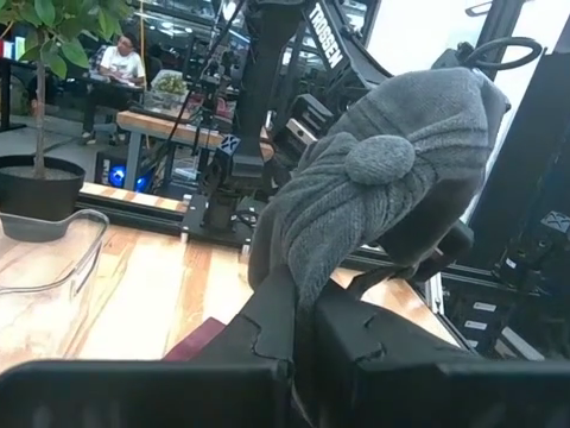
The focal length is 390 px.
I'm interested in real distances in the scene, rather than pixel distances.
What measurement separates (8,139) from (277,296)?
4.55m

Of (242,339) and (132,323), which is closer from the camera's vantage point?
(242,339)

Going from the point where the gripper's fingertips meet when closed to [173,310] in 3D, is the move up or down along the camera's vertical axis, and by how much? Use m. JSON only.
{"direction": "down", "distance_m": 0.097}

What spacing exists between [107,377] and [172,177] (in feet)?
9.83

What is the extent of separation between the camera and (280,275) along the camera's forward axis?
0.10 metres

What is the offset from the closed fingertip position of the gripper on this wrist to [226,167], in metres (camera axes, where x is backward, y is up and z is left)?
(-0.504, 0.095, 0.099)

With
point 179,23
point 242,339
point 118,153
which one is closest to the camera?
point 242,339

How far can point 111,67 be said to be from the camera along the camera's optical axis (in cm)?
367.0

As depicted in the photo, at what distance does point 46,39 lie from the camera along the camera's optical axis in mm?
418

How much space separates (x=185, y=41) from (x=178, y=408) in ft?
14.14

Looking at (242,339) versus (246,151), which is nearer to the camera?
(242,339)

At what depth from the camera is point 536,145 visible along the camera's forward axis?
250.8 cm

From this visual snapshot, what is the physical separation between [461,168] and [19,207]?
551 millimetres

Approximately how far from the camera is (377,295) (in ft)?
2.10

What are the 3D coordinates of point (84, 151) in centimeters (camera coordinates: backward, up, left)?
(-380.7, 63.8, 204.6)

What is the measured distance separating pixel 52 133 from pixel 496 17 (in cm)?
461.5

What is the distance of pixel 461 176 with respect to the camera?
106 mm

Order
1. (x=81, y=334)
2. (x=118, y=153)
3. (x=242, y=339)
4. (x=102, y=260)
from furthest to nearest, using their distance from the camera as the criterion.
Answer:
(x=118, y=153) → (x=102, y=260) → (x=81, y=334) → (x=242, y=339)

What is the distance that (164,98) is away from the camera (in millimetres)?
2117

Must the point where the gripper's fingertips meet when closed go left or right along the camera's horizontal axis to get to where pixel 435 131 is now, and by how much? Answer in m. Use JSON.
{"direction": "right", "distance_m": 0.036}

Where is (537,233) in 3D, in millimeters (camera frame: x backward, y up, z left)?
(-753, -37, -478)

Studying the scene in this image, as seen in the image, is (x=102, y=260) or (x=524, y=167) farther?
(x=524, y=167)

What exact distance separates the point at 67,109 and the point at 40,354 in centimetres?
472.0

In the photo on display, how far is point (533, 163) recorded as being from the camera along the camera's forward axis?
2509 millimetres

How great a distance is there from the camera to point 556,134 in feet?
7.77

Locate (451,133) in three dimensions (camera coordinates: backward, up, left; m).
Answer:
(-0.103, 0.021, -0.043)

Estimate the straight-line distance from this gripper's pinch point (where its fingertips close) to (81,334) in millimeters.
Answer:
356
